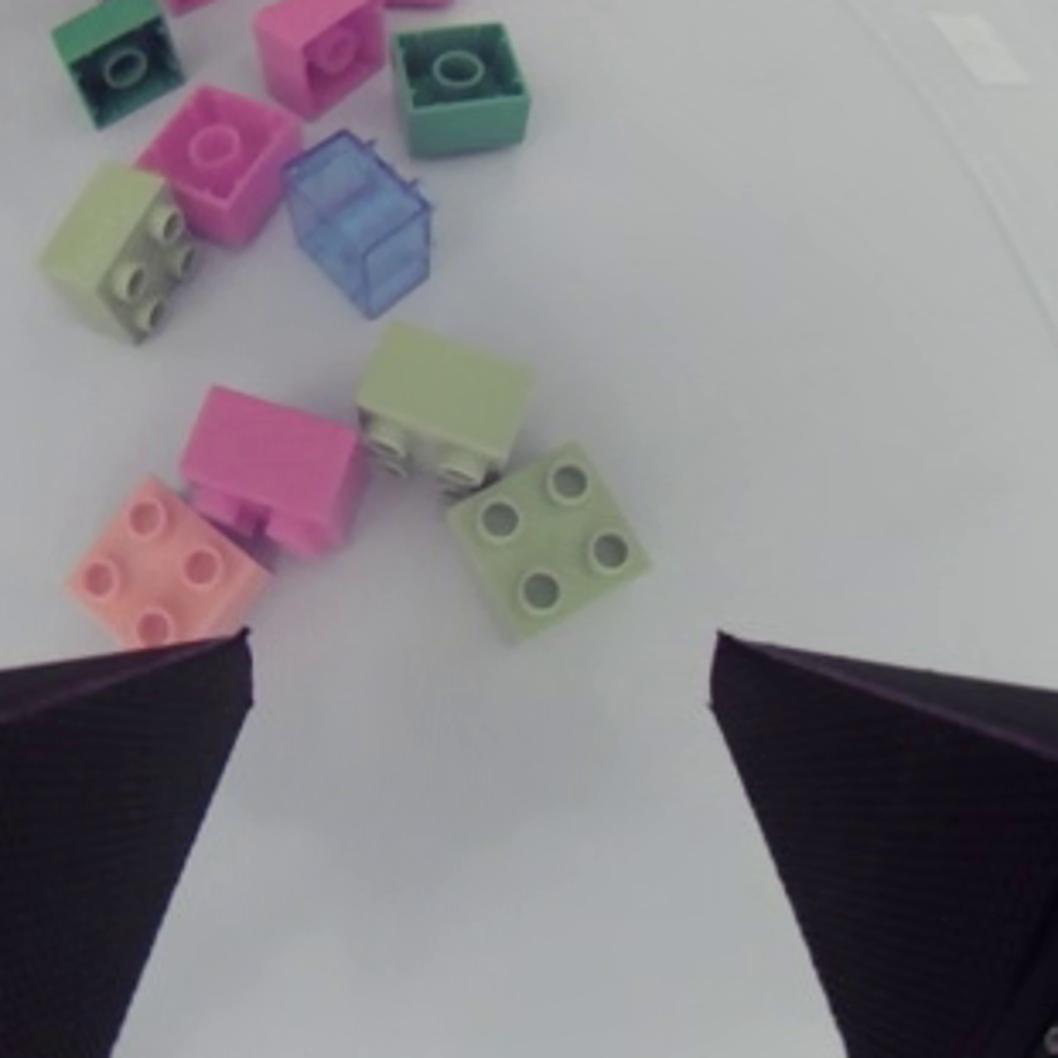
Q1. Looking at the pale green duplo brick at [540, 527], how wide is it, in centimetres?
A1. 3.1 cm.

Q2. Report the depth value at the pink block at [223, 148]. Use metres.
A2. 0.178 m.

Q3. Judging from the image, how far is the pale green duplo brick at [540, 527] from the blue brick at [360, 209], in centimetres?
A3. 7.8 cm.

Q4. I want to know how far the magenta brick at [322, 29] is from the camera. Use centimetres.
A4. 17.5 cm.

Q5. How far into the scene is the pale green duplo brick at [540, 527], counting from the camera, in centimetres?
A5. 15.5 cm.

